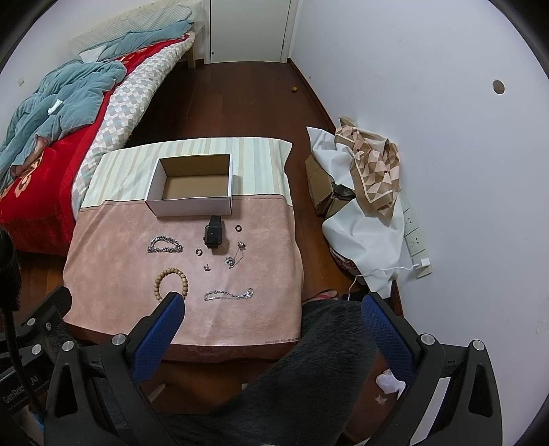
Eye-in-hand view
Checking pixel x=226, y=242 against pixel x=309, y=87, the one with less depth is pixel x=226, y=242.
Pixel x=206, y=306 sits 37 cm from the camera.
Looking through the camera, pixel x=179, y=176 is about 48 cm away.
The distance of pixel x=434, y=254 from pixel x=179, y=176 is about 85 cm.
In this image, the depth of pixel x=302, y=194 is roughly 106 cm.
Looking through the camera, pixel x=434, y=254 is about 60 cm away.
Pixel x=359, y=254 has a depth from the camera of 74 cm.
